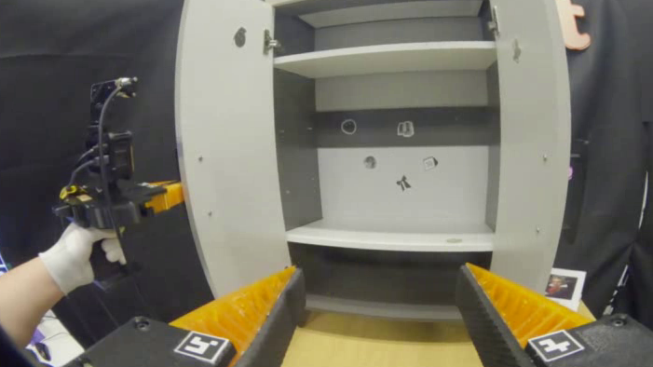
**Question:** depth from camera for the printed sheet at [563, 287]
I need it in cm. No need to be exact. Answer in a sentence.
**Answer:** The picture puts the printed sheet at [563, 287] at a depth of 60 cm.

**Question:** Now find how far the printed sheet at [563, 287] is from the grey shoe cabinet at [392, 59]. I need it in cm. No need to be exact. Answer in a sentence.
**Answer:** The segment joining the grey shoe cabinet at [392, 59] and the printed sheet at [563, 287] has a length of 83 cm.

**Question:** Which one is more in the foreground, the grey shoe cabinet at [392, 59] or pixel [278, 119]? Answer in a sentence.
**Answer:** Checking the grey shoe cabinet at [392, 59] against pixel [278, 119], the one with less depth is the grey shoe cabinet at [392, 59].

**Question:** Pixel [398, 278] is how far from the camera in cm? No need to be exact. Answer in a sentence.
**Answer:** Relative to the camera, pixel [398, 278] sits at a depth of 84 cm.

